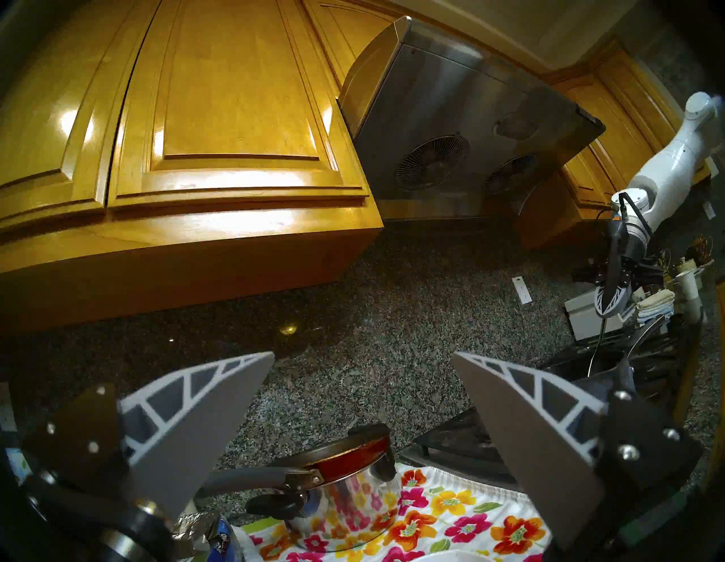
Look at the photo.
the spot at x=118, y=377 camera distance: 472 mm
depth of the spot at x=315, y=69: 579 mm
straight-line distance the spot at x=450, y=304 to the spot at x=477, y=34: 1373 mm
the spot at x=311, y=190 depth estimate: 458 mm
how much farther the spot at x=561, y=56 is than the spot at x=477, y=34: 202 mm
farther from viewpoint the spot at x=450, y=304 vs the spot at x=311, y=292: The spot at x=450, y=304
